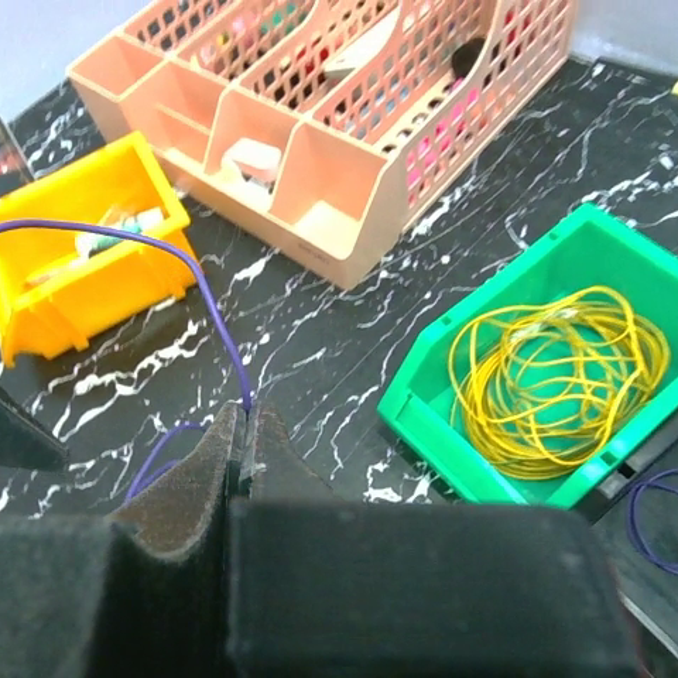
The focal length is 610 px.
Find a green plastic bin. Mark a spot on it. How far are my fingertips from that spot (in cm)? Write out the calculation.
Where the fingertips would meet: at (246, 418), depth ≈ 14.9 cm
Green plastic bin: at (592, 253), depth ≈ 38.5 cm
Forward = object depth - fingertip depth = 38.5 - 14.9 = 23.6 cm
Right of the fingertips ≈ 20.6 cm
Down from the fingertips ≈ -7.6 cm
Straight-line distance = √(forward² + right² + down²) = √(23.6² + 20.6² + (-7.6)²) = 32.2 cm
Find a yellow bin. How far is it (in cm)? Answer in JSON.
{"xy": [51, 314], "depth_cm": 45.5}
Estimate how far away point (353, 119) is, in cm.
51.1
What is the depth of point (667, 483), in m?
0.362
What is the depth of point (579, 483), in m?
0.304
